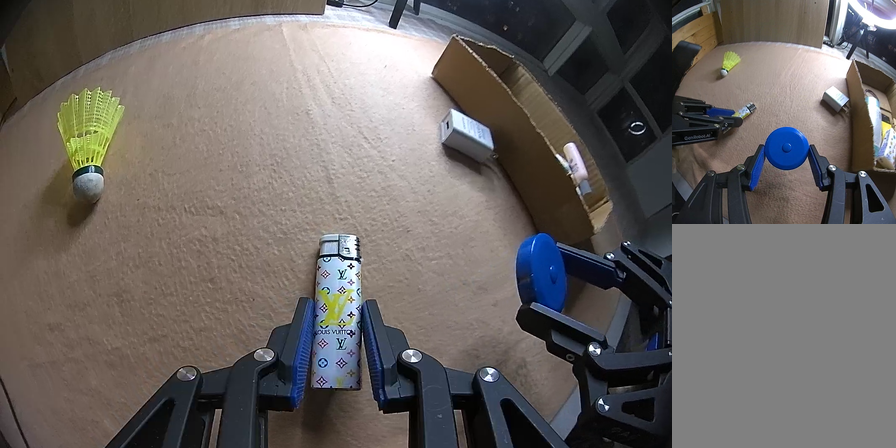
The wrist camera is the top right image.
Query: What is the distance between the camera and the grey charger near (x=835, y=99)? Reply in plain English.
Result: The grey charger near (x=835, y=99) is at a depth of 7.4 inches.
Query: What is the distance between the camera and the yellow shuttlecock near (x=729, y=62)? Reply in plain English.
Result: The yellow shuttlecock near (x=729, y=62) is at a depth of 10.7 inches.
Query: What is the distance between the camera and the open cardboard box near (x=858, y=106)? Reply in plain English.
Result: The open cardboard box near (x=858, y=106) is at a depth of 6.5 inches.
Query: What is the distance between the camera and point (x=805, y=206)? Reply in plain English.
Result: Point (x=805, y=206) is at a depth of 4.4 inches.
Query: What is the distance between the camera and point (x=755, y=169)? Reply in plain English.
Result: Point (x=755, y=169) is at a depth of 3.0 inches.
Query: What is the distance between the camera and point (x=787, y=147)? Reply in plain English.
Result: Point (x=787, y=147) is at a depth of 4.1 inches.
